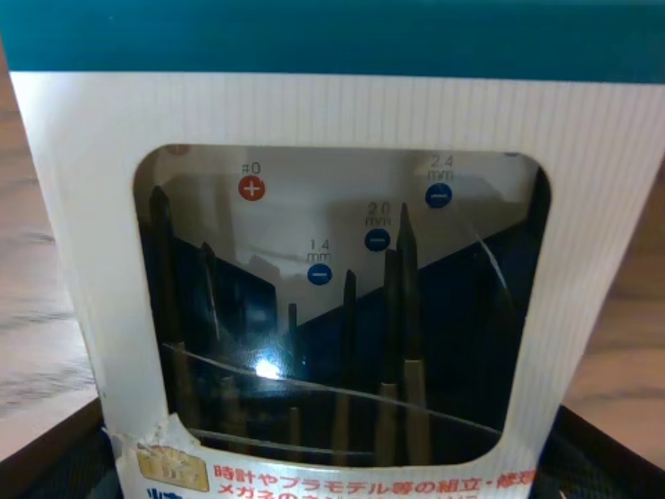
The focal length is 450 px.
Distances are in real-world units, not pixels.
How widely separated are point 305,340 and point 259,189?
1.00 inches

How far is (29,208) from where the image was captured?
0.262 ft

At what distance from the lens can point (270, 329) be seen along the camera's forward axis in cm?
7.3

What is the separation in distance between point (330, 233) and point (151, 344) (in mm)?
31

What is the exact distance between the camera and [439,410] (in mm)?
70

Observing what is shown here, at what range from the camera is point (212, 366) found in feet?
0.227

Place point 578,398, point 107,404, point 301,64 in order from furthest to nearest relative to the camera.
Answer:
point 578,398
point 107,404
point 301,64

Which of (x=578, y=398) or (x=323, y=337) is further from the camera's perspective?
(x=578, y=398)

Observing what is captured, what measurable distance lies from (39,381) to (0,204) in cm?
4.2

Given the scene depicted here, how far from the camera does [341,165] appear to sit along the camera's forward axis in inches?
2.63

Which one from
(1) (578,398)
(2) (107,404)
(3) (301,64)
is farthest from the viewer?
(1) (578,398)

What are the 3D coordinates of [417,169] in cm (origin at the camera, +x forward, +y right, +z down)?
(6.7, 1.2, -1.2)

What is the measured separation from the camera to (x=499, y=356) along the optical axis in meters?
0.066

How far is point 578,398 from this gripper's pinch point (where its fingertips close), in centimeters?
6.0

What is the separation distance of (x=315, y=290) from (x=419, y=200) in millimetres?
22

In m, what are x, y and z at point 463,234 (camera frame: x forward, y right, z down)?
(0.069, 0.020, -0.002)

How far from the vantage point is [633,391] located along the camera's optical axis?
10.2 cm

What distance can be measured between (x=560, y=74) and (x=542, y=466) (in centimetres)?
6.0

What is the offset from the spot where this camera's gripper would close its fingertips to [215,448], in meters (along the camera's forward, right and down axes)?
(-0.025, -0.014, -0.003)

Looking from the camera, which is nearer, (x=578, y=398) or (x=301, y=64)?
(x=301, y=64)

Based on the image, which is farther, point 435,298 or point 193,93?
point 435,298

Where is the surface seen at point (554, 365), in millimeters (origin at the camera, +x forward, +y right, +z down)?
(65, 31, 16)

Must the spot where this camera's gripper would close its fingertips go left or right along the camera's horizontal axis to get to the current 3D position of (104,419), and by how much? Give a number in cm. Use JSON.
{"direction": "left", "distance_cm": 3.2}

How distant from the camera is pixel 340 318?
7.4cm

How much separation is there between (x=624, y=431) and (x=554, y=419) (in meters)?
0.052

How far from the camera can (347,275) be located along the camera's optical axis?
0.241 feet
